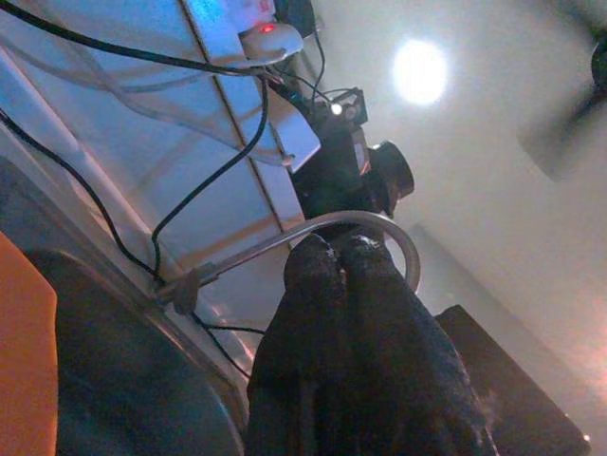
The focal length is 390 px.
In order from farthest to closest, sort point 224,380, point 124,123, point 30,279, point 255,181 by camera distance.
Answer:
point 224,380
point 255,181
point 124,123
point 30,279

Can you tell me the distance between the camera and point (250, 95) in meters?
0.413

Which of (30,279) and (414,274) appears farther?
(414,274)

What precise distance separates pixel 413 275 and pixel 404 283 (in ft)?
1.174

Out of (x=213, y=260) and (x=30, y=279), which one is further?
(x=213, y=260)

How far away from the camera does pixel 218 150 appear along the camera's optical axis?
0.456 metres

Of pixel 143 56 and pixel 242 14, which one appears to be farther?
pixel 242 14

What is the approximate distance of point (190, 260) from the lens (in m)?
0.560

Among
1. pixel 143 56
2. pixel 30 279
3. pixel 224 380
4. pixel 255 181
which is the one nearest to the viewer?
pixel 30 279

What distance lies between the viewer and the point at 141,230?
0.487 m

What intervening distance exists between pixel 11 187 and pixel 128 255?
0.175 metres

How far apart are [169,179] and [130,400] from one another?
0.308 meters

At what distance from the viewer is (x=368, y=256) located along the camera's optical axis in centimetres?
8.3

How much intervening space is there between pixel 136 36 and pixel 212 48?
6.8 centimetres

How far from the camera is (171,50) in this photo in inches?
14.16

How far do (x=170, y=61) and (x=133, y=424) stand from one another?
48.6 centimetres

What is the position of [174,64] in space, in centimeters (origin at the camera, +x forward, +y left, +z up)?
(31.2, 10.8, 14.0)

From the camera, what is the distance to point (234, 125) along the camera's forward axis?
436mm

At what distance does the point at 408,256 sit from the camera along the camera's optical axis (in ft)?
1.415

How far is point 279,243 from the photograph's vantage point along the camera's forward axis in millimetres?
515

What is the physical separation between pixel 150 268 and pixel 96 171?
5.74 inches

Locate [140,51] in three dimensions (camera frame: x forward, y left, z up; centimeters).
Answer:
(29.7, 13.0, 14.3)

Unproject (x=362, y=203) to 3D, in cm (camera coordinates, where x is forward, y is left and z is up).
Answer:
(71.7, -10.5, 5.8)
